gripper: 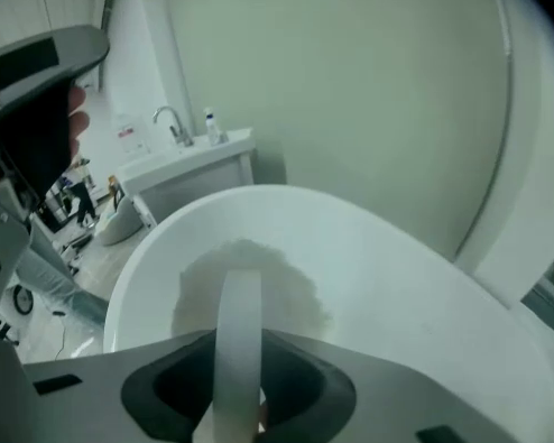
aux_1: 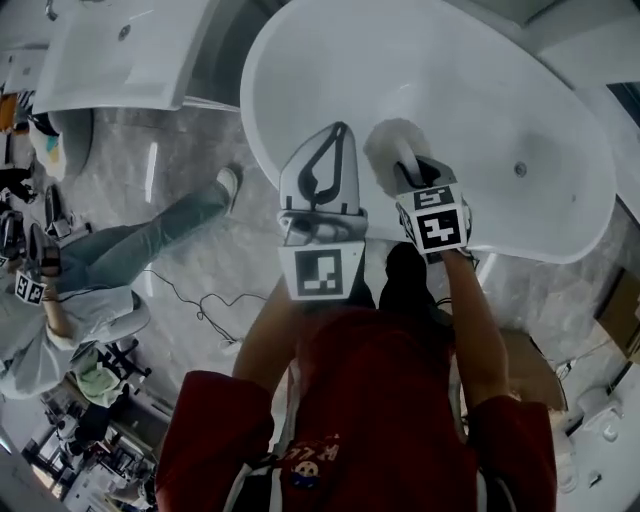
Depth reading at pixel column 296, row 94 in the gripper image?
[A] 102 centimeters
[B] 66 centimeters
[B]
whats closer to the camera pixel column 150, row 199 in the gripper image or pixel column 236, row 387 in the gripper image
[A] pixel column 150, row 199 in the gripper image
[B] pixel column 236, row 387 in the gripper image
[B]
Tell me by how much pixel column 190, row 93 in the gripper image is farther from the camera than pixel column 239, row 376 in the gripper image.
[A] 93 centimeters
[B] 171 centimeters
[A]
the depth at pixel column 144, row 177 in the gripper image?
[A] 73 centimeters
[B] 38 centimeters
[B]
